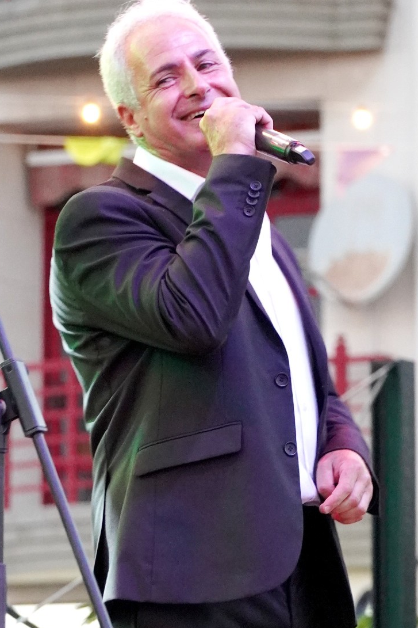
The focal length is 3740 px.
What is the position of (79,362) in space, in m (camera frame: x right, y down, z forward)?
(-0.19, 0.07, 5.40)

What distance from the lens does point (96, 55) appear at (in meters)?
6.09

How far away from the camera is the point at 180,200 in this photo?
539 cm

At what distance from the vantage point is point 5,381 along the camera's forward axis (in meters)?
5.49

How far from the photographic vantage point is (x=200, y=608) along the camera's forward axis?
4.96 m

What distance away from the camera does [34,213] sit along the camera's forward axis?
22.6 meters

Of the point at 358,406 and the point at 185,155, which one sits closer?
the point at 185,155

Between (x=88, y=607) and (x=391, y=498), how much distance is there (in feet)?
12.3

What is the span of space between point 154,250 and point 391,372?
12.7 ft

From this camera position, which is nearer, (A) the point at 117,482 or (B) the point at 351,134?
(A) the point at 117,482

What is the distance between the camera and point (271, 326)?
17.3ft

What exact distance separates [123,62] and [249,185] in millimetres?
550

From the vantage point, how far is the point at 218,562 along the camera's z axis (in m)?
4.96

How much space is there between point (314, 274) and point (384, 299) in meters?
0.41

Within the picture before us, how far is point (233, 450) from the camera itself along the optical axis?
5016mm

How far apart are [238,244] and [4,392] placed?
80cm

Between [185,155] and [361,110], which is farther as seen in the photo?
[361,110]

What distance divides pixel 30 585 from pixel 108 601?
15.8 m

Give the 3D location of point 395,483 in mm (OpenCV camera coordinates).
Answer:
(444, 403, 8905)

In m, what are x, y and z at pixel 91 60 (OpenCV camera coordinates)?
(-0.67, -1.44, 21.31)

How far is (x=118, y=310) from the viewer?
508 centimetres
